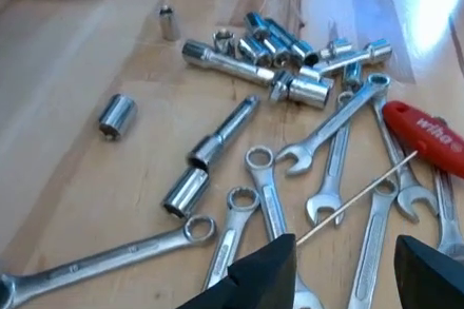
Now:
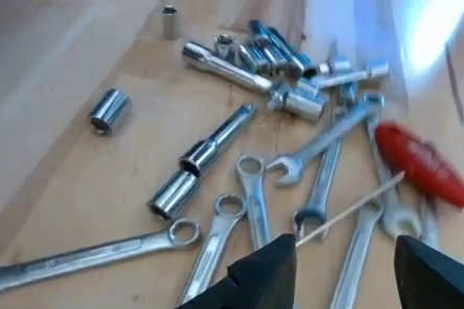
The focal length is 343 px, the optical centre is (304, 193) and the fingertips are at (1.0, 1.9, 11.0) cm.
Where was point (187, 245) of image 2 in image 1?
[203, 240]
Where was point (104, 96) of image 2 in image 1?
[110, 102]
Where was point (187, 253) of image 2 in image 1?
[204, 249]
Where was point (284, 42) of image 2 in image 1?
[283, 32]
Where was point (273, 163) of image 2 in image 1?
[282, 153]
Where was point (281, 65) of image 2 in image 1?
[281, 55]
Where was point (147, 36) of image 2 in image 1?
[146, 40]
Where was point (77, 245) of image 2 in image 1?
[97, 249]
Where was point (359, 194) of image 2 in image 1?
[371, 177]
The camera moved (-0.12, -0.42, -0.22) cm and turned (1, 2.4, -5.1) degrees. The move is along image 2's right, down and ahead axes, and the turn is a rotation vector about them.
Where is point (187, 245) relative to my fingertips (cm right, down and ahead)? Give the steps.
In image 1: (203, 240)
Lens distortion: small
Without the rotation = (203, 240) rotated by (-1, -2.4, 5.1) degrees = (183, 237)
Shift in y = 237 − 245 = -8 px, too small to triangulate
Depth ≈ 17.6 cm
Right of the camera = (x − centre x) × depth / focal length = (187 − 304) × 17.6 / 343 = -6.0 cm
Down from the camera = (y − centre y) × depth / focal length = (245 − 193) × 17.6 / 343 = 2.7 cm
Offset = (right, down, depth) − fingertips = (-6.0, 2.7, 17.6) − (1.0, 1.9, 11.0) = (-7.0, 0.8, 6.6) cm
Would closing now pinch that exact spot? no
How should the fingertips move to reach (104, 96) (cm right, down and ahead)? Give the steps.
In image 1: (110, 102)
Lens distortion: small
Without the rotation = (110, 102) rotated by (-1, -2.4, 5.1) degrees = (100, 88)
Shift in y = 88 − 96 = -8 px, too small to triangulate
Depth ≈ 21.0 cm
Right of the camera ≈ -12.4 cm
Down from the camera ≈ -6.0 cm
Offset = (right, down, depth) − fingertips = (-12.4, -6.0, 21.0) − (1.0, 1.9, 11.0) = (-13.4, -7.9, 10.0) cm
Would closing now pinch that exact spot? no
